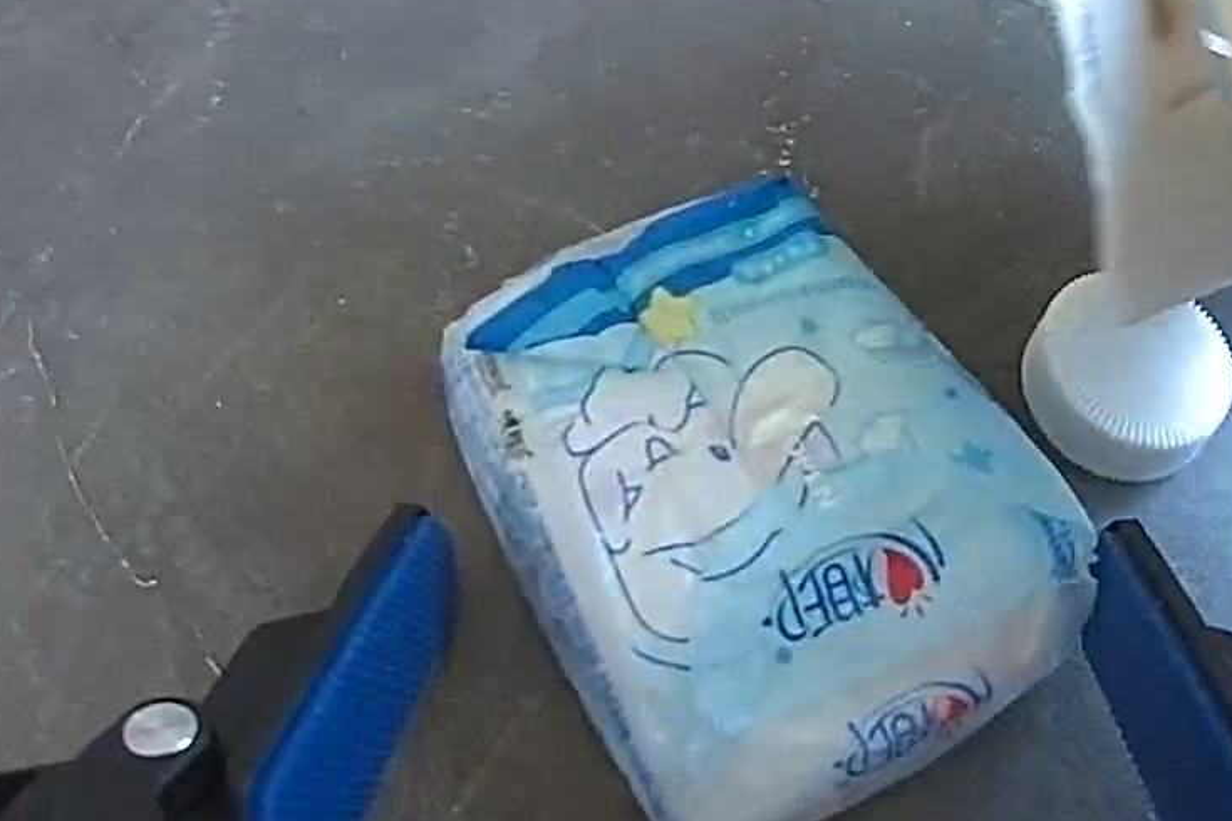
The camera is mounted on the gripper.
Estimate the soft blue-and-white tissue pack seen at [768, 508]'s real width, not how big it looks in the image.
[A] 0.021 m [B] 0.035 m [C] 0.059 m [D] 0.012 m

C

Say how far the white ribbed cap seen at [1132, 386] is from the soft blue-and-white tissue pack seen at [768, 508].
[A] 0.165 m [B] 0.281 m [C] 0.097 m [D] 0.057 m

D

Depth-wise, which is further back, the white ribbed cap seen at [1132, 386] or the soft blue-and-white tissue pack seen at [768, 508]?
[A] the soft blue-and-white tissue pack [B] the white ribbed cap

B

